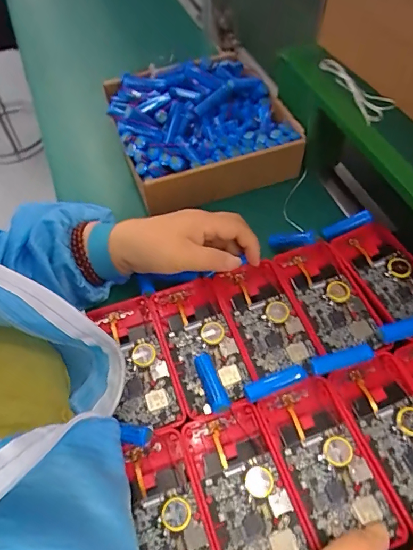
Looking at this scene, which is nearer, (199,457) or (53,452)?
(53,452)

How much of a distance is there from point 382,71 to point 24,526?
48.7 cm

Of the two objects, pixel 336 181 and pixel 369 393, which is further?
pixel 336 181

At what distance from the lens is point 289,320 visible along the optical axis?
0.376m

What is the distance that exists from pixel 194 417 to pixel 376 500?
0.140 m

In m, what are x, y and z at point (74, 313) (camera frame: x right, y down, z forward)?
(-0.087, 0.025, 0.280)

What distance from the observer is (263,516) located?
0.294 meters

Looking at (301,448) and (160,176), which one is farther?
(160,176)

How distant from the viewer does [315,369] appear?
0.341m

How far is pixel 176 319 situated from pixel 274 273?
104 millimetres

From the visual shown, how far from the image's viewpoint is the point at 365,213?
0.426 m

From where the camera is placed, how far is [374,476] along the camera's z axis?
0.305 m

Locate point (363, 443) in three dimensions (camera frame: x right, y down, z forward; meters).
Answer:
(0.118, 0.126, 0.319)

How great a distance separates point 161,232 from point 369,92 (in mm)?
239

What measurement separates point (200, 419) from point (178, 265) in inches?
5.15

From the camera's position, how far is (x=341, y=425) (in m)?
0.324

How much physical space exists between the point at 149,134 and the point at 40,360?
0.274 m

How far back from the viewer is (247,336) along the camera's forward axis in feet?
1.223

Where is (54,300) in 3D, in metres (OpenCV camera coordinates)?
(-0.098, 0.017, 0.273)

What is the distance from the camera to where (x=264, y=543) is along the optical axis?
28.6cm

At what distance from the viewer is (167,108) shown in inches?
19.15

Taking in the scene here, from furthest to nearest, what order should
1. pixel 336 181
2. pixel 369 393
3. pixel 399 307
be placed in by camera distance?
pixel 336 181, pixel 399 307, pixel 369 393

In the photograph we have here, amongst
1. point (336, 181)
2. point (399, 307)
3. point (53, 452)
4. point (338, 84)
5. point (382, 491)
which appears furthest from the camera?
point (336, 181)
